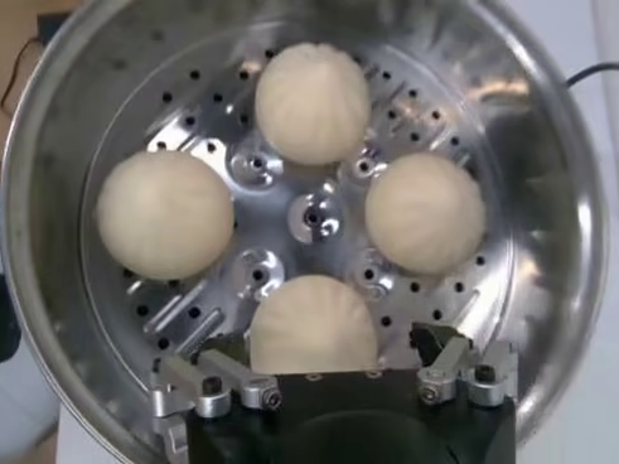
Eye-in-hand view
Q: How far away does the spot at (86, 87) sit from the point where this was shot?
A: Approx. 22 centimetres
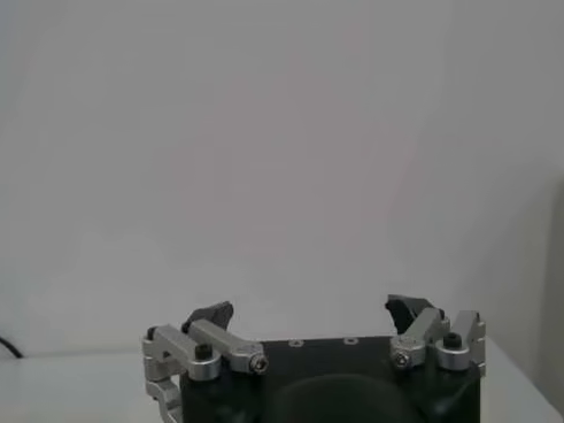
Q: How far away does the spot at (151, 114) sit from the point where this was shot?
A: Approx. 53 centimetres
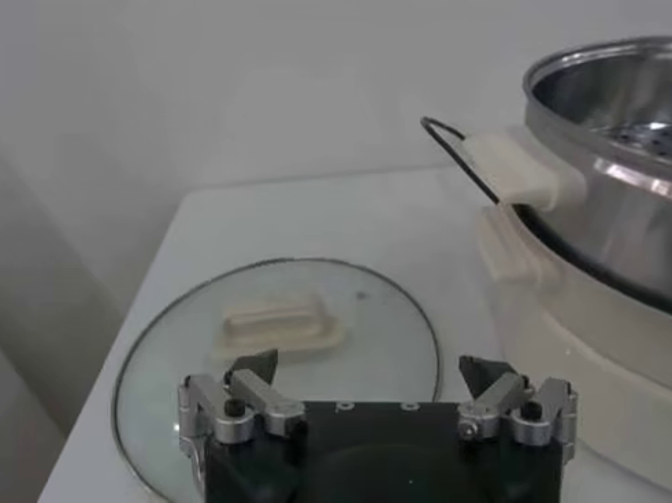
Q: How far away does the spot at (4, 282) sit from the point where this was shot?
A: Approx. 74 centimetres
